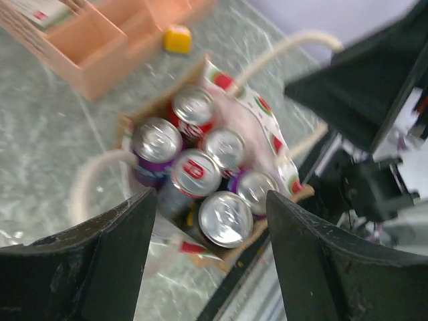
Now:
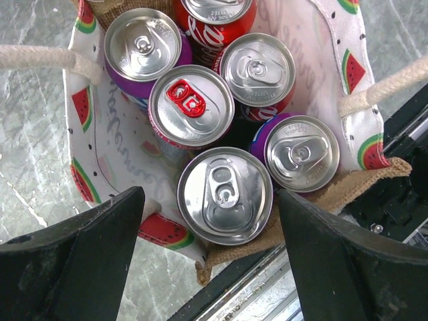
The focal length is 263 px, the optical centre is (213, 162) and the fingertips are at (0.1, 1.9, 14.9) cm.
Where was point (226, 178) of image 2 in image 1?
[224, 209]
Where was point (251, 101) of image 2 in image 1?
[225, 167]
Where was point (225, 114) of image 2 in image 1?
[215, 174]
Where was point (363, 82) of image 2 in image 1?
[282, 148]
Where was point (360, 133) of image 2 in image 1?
[287, 175]
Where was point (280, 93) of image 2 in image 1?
[240, 159]
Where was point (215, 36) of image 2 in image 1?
[197, 131]
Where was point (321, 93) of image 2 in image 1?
[261, 155]
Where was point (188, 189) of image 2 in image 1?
[204, 219]
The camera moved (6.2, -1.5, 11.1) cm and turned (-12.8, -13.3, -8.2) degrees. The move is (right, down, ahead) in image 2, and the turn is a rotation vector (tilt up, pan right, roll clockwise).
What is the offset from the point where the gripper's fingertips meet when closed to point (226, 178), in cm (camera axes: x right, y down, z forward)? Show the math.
Same point in image 1: (224, 209)
Lens distortion: small
Without the rotation = (224, 209) rotated by (12.8, 13.3, 8.2) degrees = (283, 156)
Parallax in x = 283 - 226 = 57 px
Pixels from centre = 283 - 213 = 70 px
Depth = (focal length · move right - pixels from centre · move ahead) / parallax = (263 · 6.2 - 70 · 11.1) / 57 = (1630.6 - 777) / 57 = 853.6 / 57 = 15.0 cm
Right of the camera = (x - centre x) · depth / focal length = (226 - 213) · 15.0 / 263 = 0.7 cm
Down from the camera = (y - centre y) · depth / focal length = (178 - 162) · 15.0 / 263 = 0.9 cm
Offset = (right, down, depth) - fingertips = (0.7, 0.9, 15.0) - (0.1, 1.9, 14.9) = (0.6, -1.0, 0.1) cm
Between the fingers? maybe
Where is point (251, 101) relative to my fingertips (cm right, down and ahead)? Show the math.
Same point in image 1: (225, 167)
Lens distortion: small
Without the rotation = (225, 167) rotated by (12.8, 13.3, 8.2) degrees = (292, 113)
Parallax in x = 292 - 251 = 41 px
Pixels from centre = 292 - 213 = 79 px
Depth = (focal length · move right - pixels from centre · move ahead) / parallax = (263 · 6.2 - 79 · 11.1) / 41 = (1630.6 - 876.9) / 41 = 753.7 / 41 = 18.4 cm
Right of the camera = (x - centre x) · depth / focal length = (251 - 213) · 18.4 / 263 = 2.7 cm
Down from the camera = (y - centre y) · depth / focal length = (101 - 162) · 18.4 / 263 = -4.3 cm
Offset = (right, down, depth) - fingertips = (2.7, -4.3, 18.4) - (0.1, 1.9, 14.9) = (2.6, -6.2, 3.5) cm
Between the fingers? no
